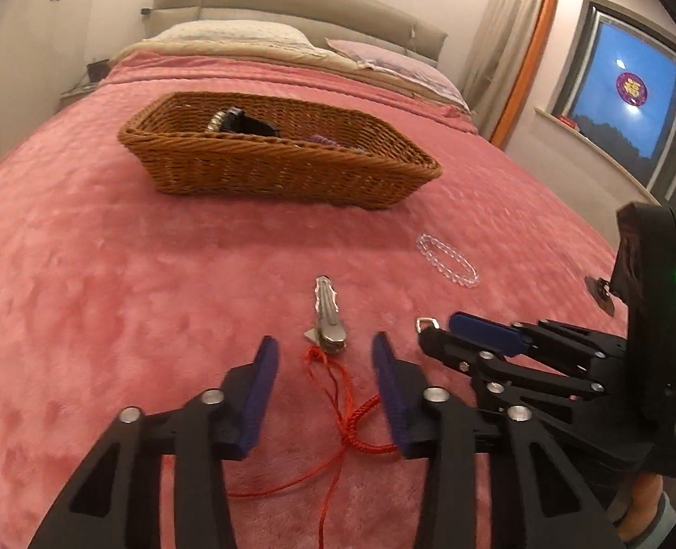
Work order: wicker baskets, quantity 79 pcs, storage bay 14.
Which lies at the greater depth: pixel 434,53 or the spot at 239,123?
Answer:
Pixel 434,53.
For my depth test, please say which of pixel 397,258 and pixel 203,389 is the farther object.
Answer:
Pixel 397,258.
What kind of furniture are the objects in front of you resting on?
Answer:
A bed
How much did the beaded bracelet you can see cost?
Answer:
Can't tell from the photo
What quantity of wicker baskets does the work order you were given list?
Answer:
The work order lists 79 pcs of wicker baskets.
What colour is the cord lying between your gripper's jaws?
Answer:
Red
